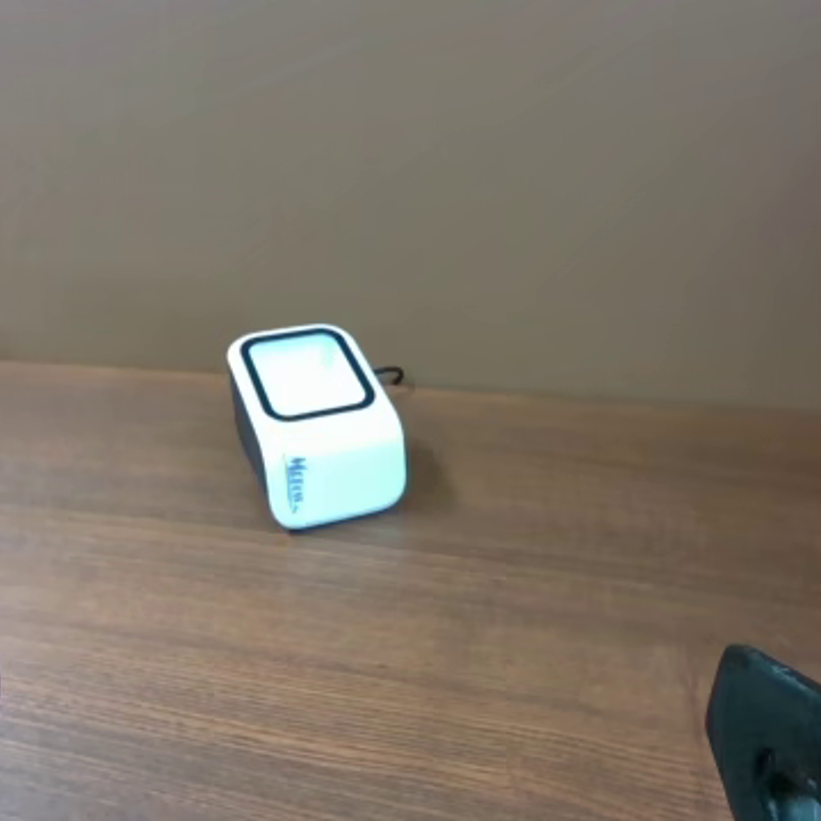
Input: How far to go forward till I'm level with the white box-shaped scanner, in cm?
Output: Approximately 33.0 centimeters.
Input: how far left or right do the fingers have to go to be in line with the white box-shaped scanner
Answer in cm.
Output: 2.3 centimeters to the left, roughly.
